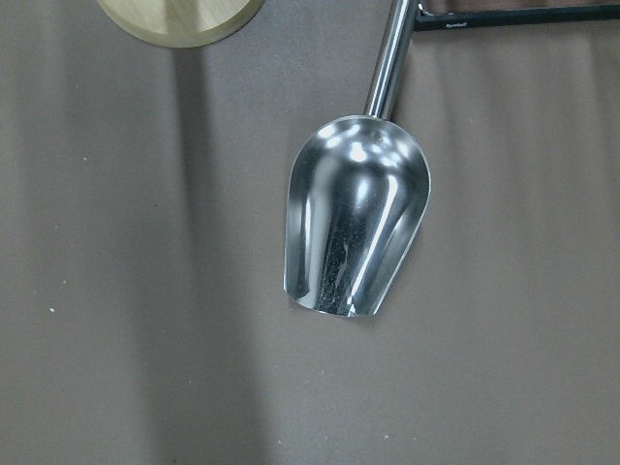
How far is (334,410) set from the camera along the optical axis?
1.130 feet

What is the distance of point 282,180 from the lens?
0.35m

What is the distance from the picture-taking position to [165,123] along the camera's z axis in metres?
0.35

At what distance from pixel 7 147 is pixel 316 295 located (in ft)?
0.87

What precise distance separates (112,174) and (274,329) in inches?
6.83

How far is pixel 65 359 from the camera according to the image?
0.34 meters

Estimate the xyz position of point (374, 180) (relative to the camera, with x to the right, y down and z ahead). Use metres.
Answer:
(0.044, -0.035, 0.310)

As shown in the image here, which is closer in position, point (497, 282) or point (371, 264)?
point (371, 264)

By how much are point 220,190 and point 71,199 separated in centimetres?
11.5

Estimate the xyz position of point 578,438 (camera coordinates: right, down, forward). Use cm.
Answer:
(20.7, 16.0, 34.4)

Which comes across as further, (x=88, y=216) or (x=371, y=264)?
(x=88, y=216)

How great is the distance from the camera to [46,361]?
0.34 m

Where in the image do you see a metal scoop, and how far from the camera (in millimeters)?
(354, 228), 318 millimeters

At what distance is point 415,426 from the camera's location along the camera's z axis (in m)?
0.34

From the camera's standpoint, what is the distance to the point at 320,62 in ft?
1.15

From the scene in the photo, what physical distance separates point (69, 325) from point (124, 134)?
15.4 cm

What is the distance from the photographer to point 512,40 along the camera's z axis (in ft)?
1.15
